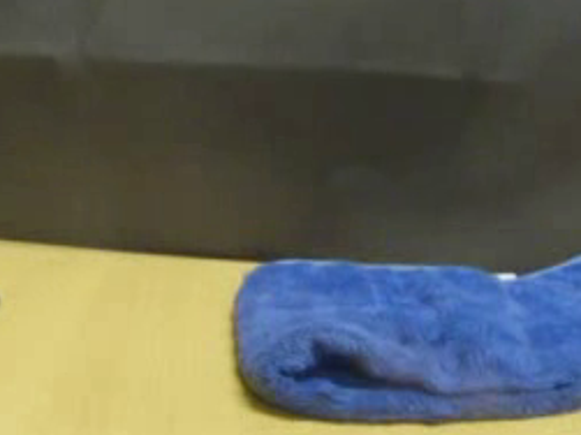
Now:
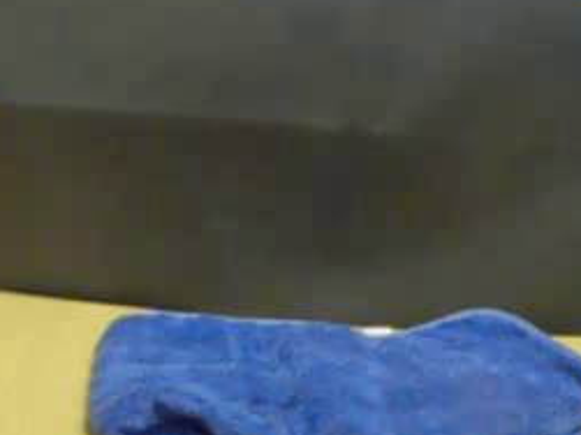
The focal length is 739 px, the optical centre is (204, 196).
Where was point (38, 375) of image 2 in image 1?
[183, 326]
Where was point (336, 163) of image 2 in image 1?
[458, 113]
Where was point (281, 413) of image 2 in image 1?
[433, 350]
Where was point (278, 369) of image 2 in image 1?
[423, 309]
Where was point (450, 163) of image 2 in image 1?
[565, 111]
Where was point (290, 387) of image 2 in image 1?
[438, 326]
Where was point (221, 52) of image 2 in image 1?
[341, 6]
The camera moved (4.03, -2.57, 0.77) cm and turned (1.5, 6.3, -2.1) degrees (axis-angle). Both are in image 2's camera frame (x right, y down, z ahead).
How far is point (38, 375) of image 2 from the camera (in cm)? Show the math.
Match in image 1: (183, 326)
Lens distortion: too large to triangulate
Depth by eye ≈ 49.3 cm
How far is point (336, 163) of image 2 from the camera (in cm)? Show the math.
Match in image 1: (458, 113)
Lens distortion: too large to triangulate
Depth by eye ≈ 62.9 cm
